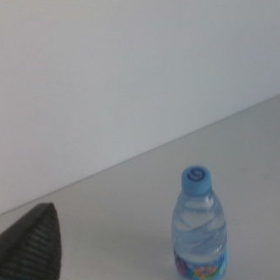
Prompt: Left or right of the gripper: the bottle located at x=198, y=224? Reply in plain English.
Response: With the gripper as reference, the bottle located at x=198, y=224 sits to the right.

Prompt: How far forward, along the gripper's axis, is the bottle located at x=198, y=224 from the tips of the jaws in m? Reply in plain English.
Response: Depth-wise, along the approach, the bottle located at x=198, y=224 lies in front of the fingers by 0.252 metres.

